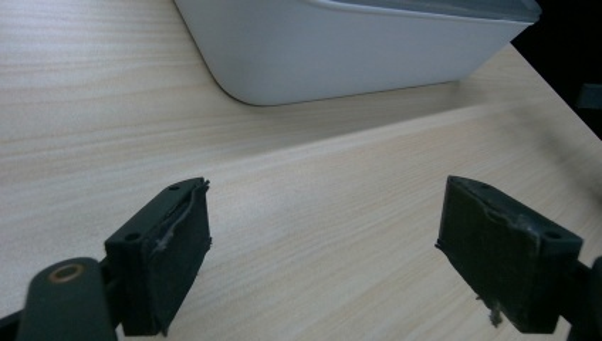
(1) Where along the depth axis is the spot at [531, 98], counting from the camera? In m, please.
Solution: The spot at [531, 98] appears at a camera distance of 0.435m.
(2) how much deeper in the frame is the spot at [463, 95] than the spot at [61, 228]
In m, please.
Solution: The spot at [463, 95] sits deeper in the scene than the spot at [61, 228], by 0.222m.
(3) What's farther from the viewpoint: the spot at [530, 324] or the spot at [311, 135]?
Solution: When the spot at [530, 324] and the spot at [311, 135] are compared by camera distance, the farther is the spot at [311, 135].
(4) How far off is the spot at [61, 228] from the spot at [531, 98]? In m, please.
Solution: The spot at [61, 228] lies at a distance from the spot at [531, 98] of about 0.542m.
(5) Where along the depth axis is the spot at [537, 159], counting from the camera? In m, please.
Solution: The distance between the lens and the spot at [537, 159] is 0.339m.
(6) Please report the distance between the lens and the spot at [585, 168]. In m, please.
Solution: Judging by eye, the spot at [585, 168] is 0.387m from the camera.
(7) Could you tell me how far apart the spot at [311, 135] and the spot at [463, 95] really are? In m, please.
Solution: The vector from the spot at [311, 135] to the spot at [463, 95] has a length of 0.228m.
